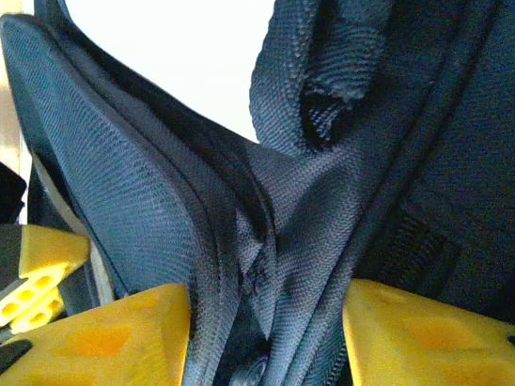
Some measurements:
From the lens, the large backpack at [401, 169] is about 8 centimetres away.
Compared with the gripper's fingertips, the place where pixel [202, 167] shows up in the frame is higher.
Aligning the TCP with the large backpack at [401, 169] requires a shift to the right.
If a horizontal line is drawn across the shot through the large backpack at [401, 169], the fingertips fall below it.
